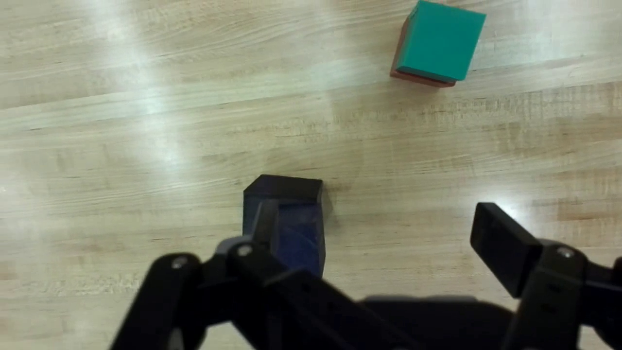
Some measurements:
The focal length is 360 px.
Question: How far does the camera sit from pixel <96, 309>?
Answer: approximately 17.9 inches

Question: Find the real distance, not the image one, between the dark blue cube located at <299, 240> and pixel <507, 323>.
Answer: approximately 8.8 inches

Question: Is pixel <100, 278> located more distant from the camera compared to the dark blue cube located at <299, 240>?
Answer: yes

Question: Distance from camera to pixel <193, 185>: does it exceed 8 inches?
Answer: yes

